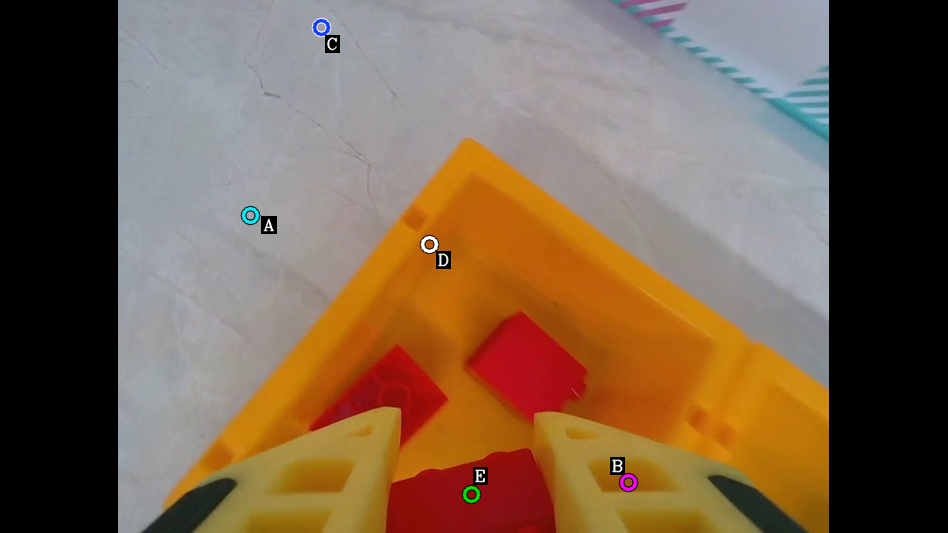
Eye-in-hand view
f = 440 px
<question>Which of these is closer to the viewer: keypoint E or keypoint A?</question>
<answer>Keypoint E</answer>
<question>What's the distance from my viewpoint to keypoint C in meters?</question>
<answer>0.240 m</answer>
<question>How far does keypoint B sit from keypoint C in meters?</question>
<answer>0.262 m</answer>
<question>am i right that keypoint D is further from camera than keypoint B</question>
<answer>Yes</answer>
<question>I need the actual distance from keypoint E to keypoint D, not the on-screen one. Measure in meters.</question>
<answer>0.101 m</answer>
